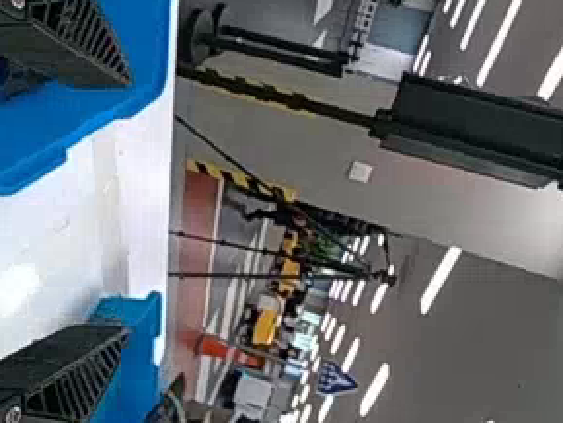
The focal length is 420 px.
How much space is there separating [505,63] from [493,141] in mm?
4393

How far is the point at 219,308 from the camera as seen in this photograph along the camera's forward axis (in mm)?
5434

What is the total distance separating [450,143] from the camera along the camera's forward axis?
164.4 cm

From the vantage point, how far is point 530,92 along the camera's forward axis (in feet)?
13.912

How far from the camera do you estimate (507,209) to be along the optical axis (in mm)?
2525

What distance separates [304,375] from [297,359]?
347mm

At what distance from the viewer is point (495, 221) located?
2583 millimetres

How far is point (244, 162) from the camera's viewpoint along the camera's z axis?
2.820m

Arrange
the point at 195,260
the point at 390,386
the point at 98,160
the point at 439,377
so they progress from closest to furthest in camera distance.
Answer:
the point at 98,160
the point at 195,260
the point at 439,377
the point at 390,386

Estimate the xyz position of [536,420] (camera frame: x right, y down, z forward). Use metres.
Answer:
(1.615, 1.322, 2.648)

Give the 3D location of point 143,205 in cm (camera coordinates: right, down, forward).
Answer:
(-21.9, -0.9, 67.1)

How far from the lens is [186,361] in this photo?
182.21 inches

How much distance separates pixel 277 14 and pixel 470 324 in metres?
3.517

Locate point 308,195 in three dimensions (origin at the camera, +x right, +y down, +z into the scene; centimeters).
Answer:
(18.2, -10.5, 282.3)

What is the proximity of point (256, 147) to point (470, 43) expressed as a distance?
5359mm

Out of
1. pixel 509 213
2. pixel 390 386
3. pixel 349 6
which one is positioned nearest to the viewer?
pixel 509 213

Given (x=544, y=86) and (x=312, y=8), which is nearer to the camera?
(x=544, y=86)

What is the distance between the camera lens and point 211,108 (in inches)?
105.49

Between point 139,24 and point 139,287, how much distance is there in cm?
48.4

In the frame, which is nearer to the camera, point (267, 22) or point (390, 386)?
point (267, 22)

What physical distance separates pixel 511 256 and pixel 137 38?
2815mm

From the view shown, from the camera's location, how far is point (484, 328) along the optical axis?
371.9cm

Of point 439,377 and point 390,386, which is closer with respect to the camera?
point 439,377
